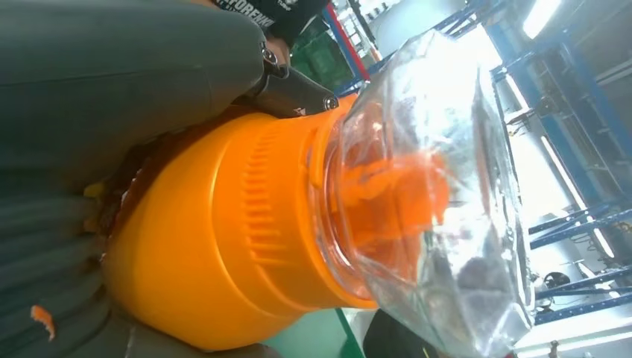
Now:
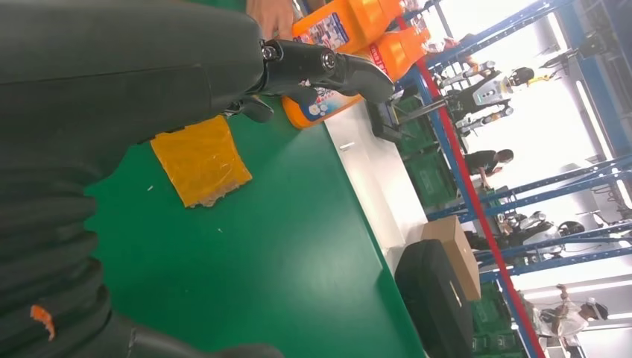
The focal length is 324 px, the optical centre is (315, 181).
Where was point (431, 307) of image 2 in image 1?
out of view
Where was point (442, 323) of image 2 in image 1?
out of view
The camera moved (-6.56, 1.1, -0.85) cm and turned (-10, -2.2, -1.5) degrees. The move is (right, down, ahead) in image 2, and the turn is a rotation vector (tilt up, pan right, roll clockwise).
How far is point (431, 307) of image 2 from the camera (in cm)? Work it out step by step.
Match in image 1: out of view, so can't triangulate
Depth by eye ≈ 75.3 cm
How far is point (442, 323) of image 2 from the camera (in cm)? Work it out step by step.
Match in image 1: out of view, so can't triangulate
Depth by eye ≈ 75.5 cm
